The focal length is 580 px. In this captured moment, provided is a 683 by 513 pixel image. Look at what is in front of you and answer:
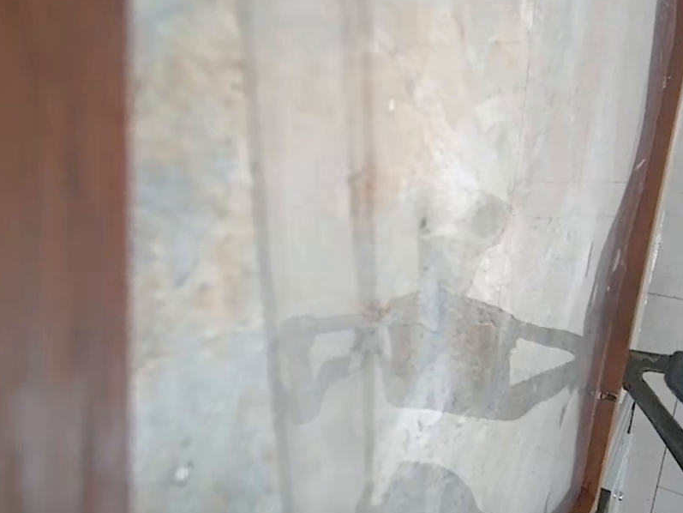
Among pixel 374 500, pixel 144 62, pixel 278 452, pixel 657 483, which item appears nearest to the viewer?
pixel 144 62

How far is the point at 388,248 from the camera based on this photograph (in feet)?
0.288

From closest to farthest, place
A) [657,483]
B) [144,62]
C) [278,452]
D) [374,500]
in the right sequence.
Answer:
[144,62], [278,452], [374,500], [657,483]

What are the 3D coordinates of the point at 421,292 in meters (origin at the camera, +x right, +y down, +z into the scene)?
(0.014, 0.006, 0.101)

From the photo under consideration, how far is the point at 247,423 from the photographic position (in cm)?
6.5

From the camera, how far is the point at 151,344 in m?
0.052

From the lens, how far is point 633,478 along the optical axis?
2.227 feet

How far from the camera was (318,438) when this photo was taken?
8.0 centimetres

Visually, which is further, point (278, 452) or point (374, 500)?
point (374, 500)

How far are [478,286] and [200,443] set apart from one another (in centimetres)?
8.1

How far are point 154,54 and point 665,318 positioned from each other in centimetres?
67.9

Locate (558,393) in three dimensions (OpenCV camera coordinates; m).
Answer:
(0.087, 0.052, 0.227)

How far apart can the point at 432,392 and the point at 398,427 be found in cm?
1.4

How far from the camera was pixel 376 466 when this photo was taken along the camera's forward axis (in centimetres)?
9.8

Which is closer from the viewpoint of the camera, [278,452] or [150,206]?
[150,206]

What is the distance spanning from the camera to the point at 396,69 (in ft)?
0.259

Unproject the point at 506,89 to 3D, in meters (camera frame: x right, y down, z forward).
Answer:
(0.033, -0.031, 0.118)

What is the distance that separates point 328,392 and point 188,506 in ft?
0.084

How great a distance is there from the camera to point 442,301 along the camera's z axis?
0.363ft

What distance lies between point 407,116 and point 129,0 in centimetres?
4.7

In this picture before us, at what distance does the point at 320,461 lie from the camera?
3.19 inches

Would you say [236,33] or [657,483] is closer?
[236,33]
